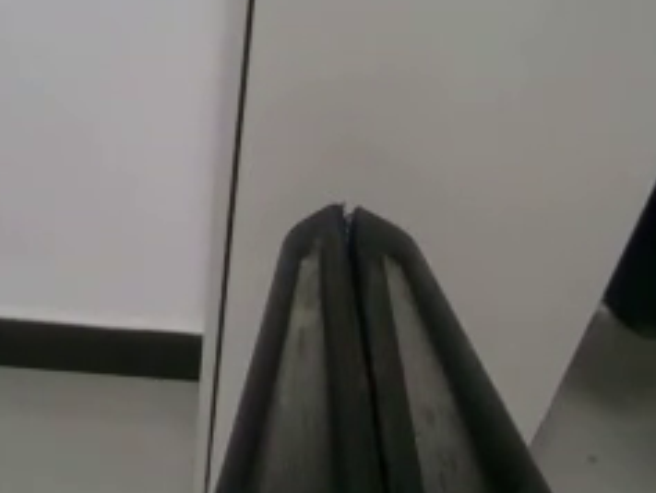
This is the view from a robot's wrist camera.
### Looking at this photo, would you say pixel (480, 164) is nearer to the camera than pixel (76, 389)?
Yes

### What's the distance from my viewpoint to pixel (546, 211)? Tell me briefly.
It's about 50.7 cm away.

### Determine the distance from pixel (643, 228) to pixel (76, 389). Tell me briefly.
Just about 56.3 cm.

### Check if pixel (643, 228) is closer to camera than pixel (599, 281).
No

